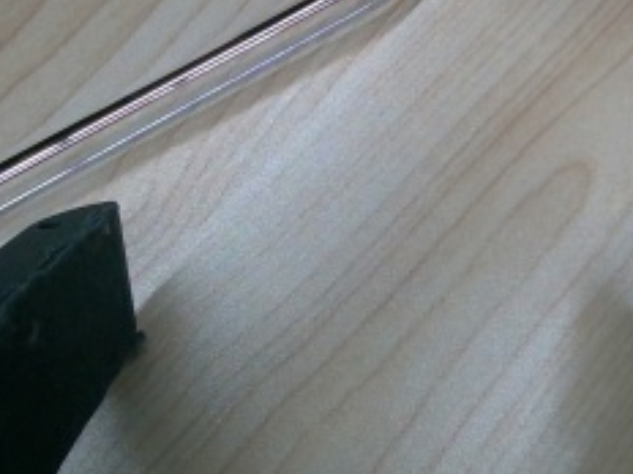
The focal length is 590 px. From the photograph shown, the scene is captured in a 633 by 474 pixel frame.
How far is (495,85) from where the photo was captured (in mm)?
109

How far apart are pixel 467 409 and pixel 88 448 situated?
5.5cm

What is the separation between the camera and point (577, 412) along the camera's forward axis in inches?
3.31

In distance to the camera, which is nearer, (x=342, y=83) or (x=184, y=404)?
(x=184, y=404)

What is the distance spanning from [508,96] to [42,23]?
0.300 ft

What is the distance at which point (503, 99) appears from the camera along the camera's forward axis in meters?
0.108

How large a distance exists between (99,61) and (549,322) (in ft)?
0.307

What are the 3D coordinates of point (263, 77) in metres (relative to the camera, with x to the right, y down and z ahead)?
(-0.010, -0.030, 0.112)

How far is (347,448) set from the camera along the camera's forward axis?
3.29 inches

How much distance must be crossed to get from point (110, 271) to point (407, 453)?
0.048 m

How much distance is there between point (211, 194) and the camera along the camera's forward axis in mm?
101

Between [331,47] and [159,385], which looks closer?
[159,385]

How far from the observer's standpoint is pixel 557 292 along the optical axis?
9.2 cm

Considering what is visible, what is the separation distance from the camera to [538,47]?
0.113m

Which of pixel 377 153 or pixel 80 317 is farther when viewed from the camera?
pixel 377 153

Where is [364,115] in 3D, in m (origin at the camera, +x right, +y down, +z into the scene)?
(0.009, -0.022, 0.107)

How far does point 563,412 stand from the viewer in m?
0.084

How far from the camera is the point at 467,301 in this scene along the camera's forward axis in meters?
0.092

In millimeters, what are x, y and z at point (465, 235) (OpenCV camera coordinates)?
(25, 0, 97)

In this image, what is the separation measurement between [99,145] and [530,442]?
0.276 feet

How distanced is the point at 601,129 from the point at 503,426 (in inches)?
2.24
